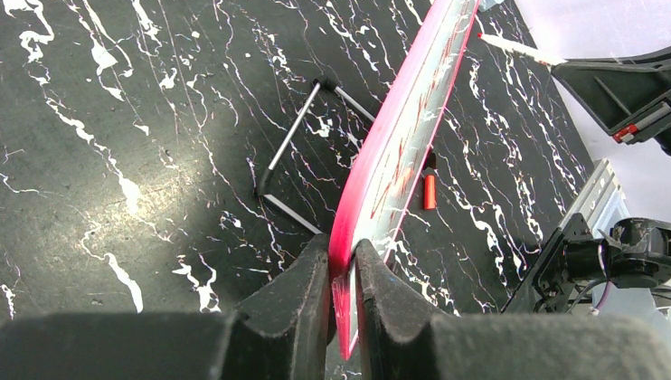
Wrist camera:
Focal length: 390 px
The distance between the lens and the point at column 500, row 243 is 0.526 meters.
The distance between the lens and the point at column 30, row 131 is 0.271 meters.
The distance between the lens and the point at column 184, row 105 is 0.333 meters.
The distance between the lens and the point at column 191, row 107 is 0.335 meters.
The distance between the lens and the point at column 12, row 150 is 0.263 meters.
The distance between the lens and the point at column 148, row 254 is 0.294 meters.
